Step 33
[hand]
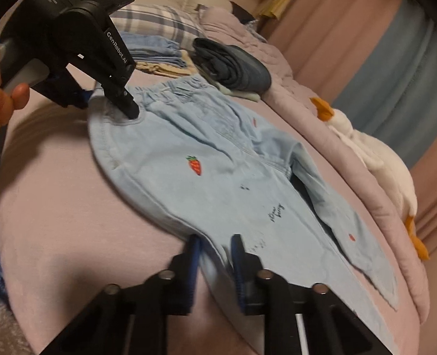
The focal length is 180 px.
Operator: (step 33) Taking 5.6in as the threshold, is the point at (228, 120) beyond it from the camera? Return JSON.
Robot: {"value": true}
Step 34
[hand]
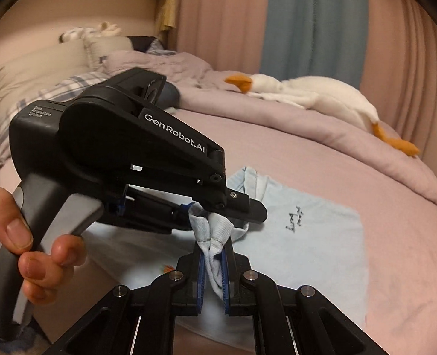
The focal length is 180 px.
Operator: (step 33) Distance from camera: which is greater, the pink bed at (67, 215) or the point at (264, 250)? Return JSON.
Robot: {"value": "point at (264, 250)"}
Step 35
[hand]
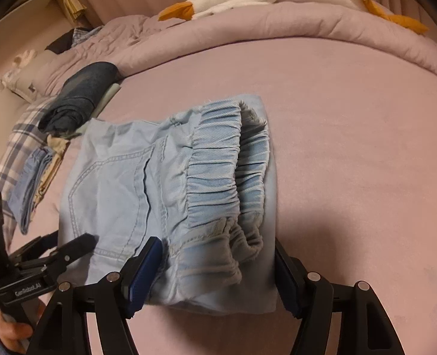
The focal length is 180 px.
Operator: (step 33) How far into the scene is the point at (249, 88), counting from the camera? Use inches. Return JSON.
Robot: {"value_in": 19.6}
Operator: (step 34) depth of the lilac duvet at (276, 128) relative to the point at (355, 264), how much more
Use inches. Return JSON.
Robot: {"value_in": 15.8}
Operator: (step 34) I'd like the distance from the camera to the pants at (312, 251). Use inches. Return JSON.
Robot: {"value_in": 6.2}
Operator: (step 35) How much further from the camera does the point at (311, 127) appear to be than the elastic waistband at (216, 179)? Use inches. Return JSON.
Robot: {"value_in": 2.3}
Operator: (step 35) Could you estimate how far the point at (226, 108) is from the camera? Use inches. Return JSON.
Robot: {"value_in": 4.2}
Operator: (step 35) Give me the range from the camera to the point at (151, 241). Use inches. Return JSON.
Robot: {"value_in": 4.0}
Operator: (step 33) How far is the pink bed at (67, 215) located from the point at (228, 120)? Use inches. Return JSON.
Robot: {"value_in": 9.9}
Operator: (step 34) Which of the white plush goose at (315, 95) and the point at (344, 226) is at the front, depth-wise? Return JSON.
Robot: {"value": "point at (344, 226)"}
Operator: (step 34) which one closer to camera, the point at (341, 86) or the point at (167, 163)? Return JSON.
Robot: {"value": "point at (167, 163)"}
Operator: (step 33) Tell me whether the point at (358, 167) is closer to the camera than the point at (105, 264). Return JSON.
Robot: {"value": false}
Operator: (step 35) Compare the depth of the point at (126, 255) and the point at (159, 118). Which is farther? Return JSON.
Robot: {"value": "point at (159, 118)"}
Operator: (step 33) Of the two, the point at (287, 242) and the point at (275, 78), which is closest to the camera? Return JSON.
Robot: {"value": "point at (287, 242)"}
